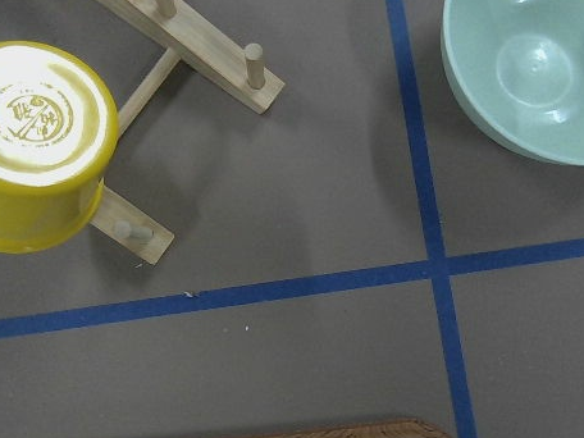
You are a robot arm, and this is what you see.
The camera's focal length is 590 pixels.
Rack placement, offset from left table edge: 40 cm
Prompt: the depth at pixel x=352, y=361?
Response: It's roughly 322 mm from the lens.

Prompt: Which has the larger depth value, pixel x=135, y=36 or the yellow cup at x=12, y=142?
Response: Pixel x=135, y=36, by depth.

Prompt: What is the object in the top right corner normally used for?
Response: It is normally used for holding or serving food.

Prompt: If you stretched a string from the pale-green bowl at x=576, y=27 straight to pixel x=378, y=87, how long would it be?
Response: Roughly 111 mm in a straight line.

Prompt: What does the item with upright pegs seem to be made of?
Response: Light-coloured wood

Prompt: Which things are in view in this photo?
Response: Yellow cup, pegged rack, pale-green bowl, blue lines, brown edge

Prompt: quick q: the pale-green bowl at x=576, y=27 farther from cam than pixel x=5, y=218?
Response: yes

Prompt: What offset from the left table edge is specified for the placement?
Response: 40 cm

